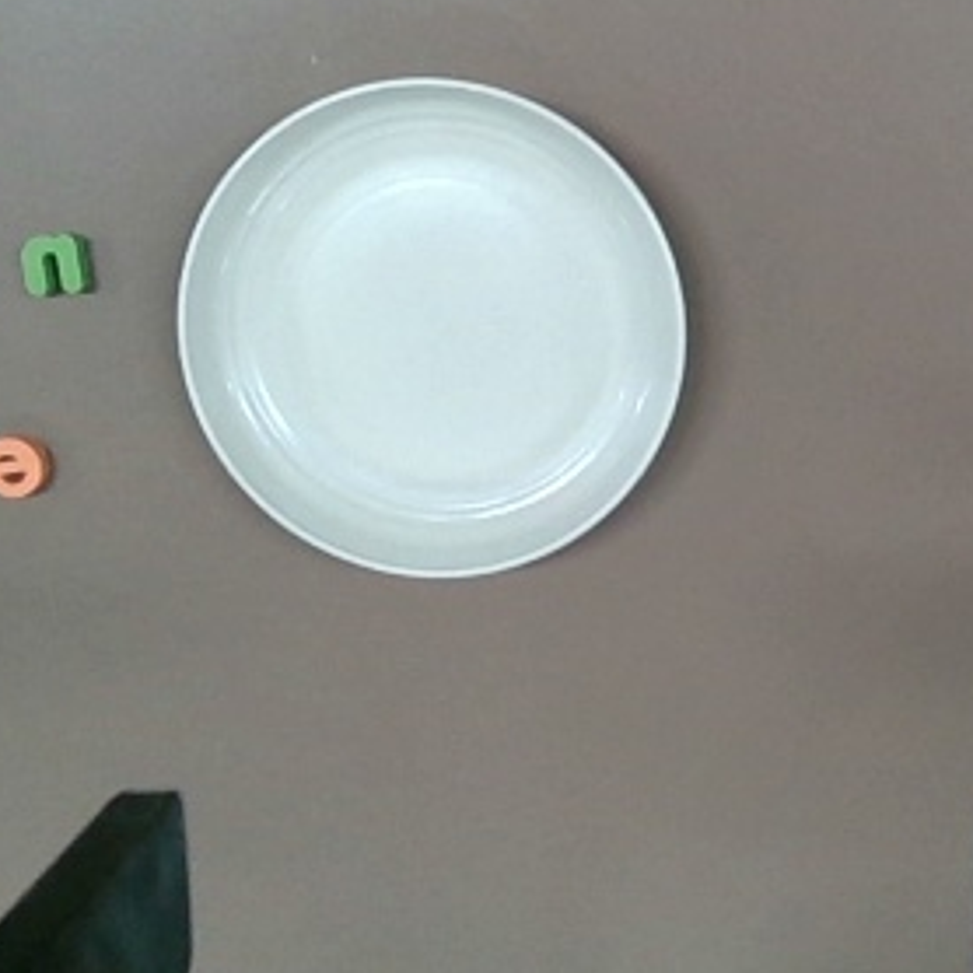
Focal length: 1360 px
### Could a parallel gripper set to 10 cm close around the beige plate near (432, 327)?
no

